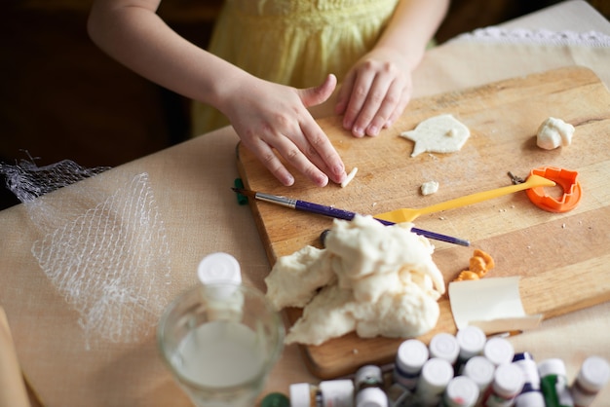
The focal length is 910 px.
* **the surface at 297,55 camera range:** 0.84 m
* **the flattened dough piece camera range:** 0.72 m
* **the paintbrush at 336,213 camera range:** 0.66 m
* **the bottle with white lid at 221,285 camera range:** 0.57 m
